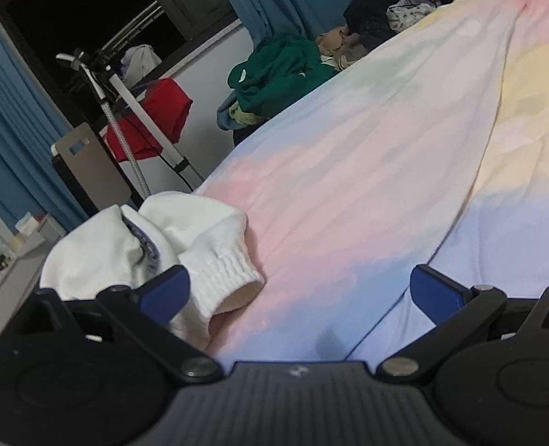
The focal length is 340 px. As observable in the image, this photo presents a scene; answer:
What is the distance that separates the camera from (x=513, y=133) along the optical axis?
25.7 centimetres

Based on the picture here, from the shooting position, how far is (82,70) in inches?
40.19

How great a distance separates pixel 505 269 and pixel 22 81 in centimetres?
220.8

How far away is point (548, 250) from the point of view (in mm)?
176

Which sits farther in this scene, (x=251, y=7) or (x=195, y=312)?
(x=251, y=7)

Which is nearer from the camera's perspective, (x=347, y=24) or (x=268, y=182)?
(x=268, y=182)

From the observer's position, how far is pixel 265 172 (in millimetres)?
465

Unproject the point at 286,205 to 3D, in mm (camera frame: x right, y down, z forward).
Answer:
(14, -19, 386)

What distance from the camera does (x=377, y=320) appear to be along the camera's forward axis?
225 mm

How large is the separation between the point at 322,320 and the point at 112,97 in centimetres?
122.5

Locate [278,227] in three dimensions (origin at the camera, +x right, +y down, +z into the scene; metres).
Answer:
(0.004, 0.005, 0.371)

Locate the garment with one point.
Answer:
[146,250]

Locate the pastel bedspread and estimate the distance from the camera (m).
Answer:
(456, 139), 0.294 m

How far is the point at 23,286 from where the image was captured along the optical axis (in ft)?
4.65

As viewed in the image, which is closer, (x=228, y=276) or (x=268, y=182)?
(x=228, y=276)

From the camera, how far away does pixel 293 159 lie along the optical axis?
1.452 ft

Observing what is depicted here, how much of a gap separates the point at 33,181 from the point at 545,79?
238.2 centimetres

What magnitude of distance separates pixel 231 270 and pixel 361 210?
13.1 centimetres

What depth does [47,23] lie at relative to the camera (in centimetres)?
154.4
